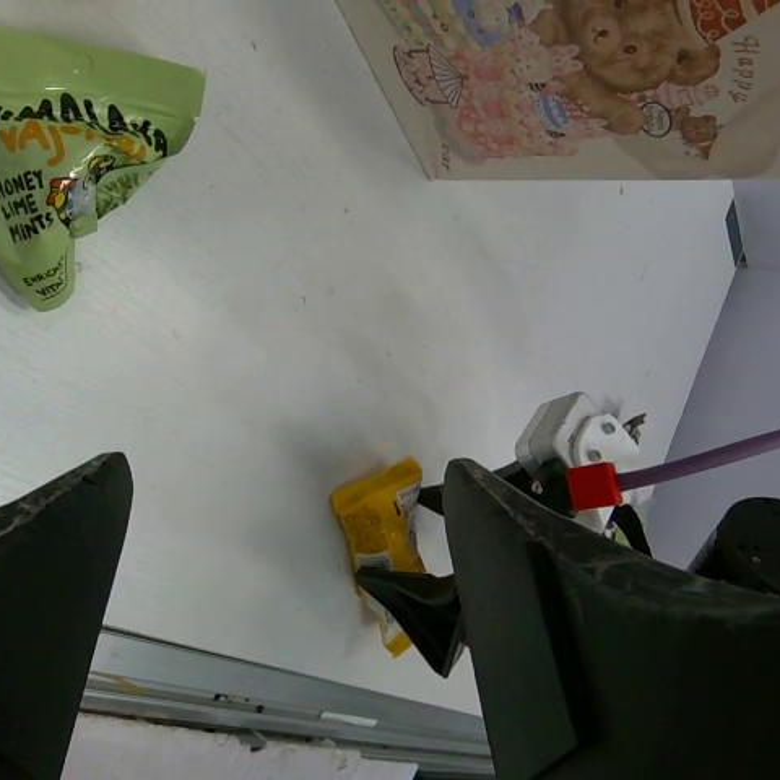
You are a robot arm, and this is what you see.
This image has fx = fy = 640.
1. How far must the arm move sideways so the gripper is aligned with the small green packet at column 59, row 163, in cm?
From here, 7.7 cm to the left.
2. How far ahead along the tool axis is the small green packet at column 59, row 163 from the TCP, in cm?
11.1 cm.
